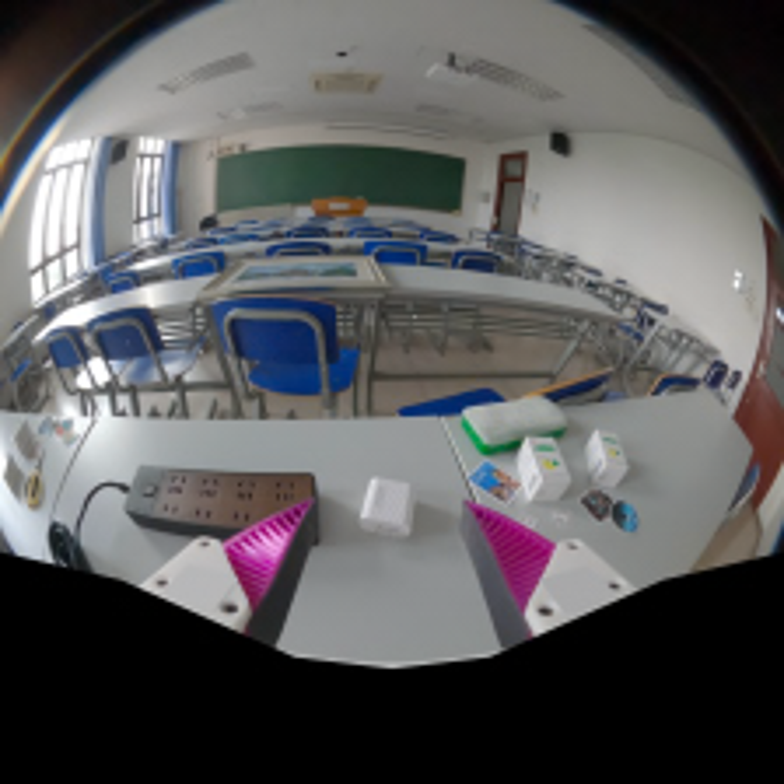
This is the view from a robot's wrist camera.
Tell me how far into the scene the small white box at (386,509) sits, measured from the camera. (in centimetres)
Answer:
27.9
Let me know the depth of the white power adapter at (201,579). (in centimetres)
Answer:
6.3
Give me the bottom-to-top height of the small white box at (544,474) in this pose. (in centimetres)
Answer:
4.7
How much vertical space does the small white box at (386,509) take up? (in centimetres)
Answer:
2.9
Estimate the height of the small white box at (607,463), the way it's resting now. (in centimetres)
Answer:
4.6
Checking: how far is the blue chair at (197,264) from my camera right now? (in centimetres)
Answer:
148.7
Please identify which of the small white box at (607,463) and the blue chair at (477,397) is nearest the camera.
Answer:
small white box
